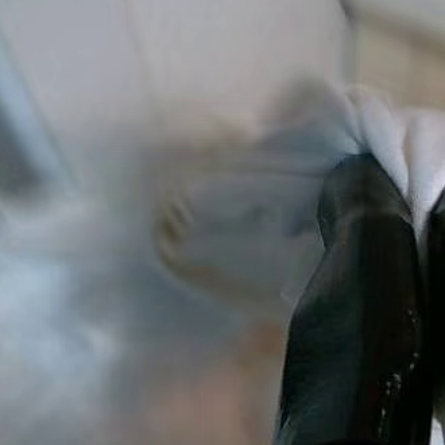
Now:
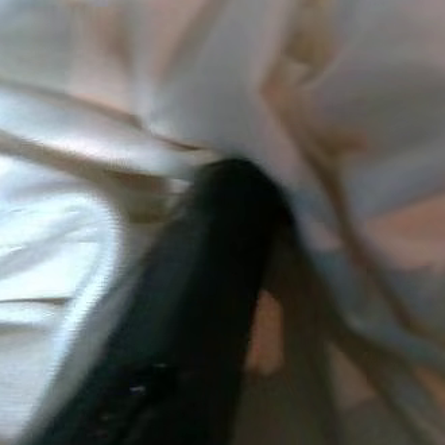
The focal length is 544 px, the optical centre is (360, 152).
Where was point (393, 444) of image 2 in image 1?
out of view
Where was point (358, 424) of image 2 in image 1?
out of view
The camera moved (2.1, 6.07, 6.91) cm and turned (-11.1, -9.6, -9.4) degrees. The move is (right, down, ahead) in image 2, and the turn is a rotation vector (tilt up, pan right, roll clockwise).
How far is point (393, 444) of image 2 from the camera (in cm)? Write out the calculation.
In image 1: out of view, so can't triangulate
Estimated depth ≈ 8.0 cm
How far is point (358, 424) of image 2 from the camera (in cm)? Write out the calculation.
In image 1: out of view, so can't triangulate
Estimated depth ≈ 8.2 cm
